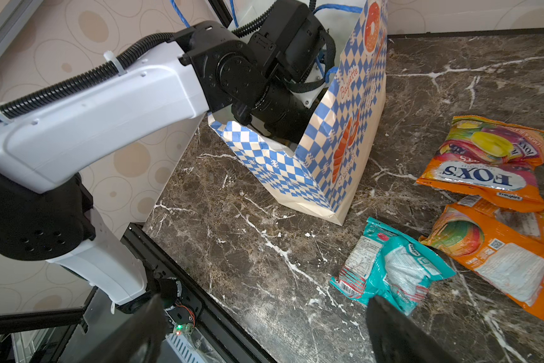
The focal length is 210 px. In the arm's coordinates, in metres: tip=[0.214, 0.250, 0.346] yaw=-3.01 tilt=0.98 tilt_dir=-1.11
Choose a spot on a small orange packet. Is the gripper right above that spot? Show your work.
Small orange packet: at (487, 158)
Going straight down, the gripper lands at: (351, 299)
Gap right in the picture: about 0.229 m
Gap up in the picture: about 0.185 m
Picture right, in the arm's axes = (cos(yaw), sin(yaw)) = (cos(-3.01), sin(-3.01)) = (-0.991, -0.131)
Picture up, in the arm's axes = (-sin(yaw), cos(yaw)) = (0.131, -0.991)
Move = gap right * picture right + gap up * picture up = 0.229 * (-0.991, -0.131) + 0.185 * (0.131, -0.991) = (-0.203, -0.213) m
New position = tip + move = (0.214, 0.250) + (-0.203, -0.213) = (0.011, 0.037) m
Distance to move = sqrt((-0.203)^2 + (-0.213)^2) = 0.294 m
Lined up (within 0.02 m)? 0.294 >= 0.02, so no
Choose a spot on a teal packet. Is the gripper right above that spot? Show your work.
Teal packet: at (392, 267)
Going straight down, the gripper lands at: (351, 299)
Gap right in the picture: about 0.070 m
Gap up in the picture: about 0.042 m
Picture right, in the arm's axes = (cos(yaw), sin(yaw)) = (cos(-3.01), sin(-3.01)) = (-0.991, -0.131)
Picture up, in the arm's axes = (-sin(yaw), cos(yaw)) = (0.131, -0.991)
Move = gap right * picture right + gap up * picture up = 0.070 * (-0.991, -0.131) + 0.042 * (0.131, -0.991) = (-0.064, -0.051) m
New position = tip + move = (0.214, 0.250) + (-0.064, -0.051) = (0.150, 0.199) m
Distance to move = sqrt((-0.064)^2 + (-0.051)^2) = 0.082 m
Lined up (within 0.02 m)? 0.082 >= 0.02, so no
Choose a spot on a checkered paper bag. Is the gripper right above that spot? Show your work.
Checkered paper bag: at (310, 181)
Going straight down, the gripper lands at: (351, 299)
Gap right in the picture: about -0.002 m
Gap up in the picture: about 0.113 m
Picture right, in the arm's axes = (cos(yaw), sin(yaw)) = (cos(-3.01), sin(-3.01)) = (-0.991, -0.131)
Picture up, in the arm's axes = (-sin(yaw), cos(yaw)) = (0.131, -0.991)
Move = gap right * picture right + gap up * picture up = -0.002 * (-0.991, -0.131) + 0.113 * (0.131, -0.991) = (0.017, -0.112) m
New position = tip + move = (0.214, 0.250) + (0.017, -0.112) = (0.231, 0.138) m
Distance to move = sqrt(0.017^2 + (-0.112)^2) = 0.113 m
Lined up (within 0.02 m)? 0.113 >= 0.02, so no
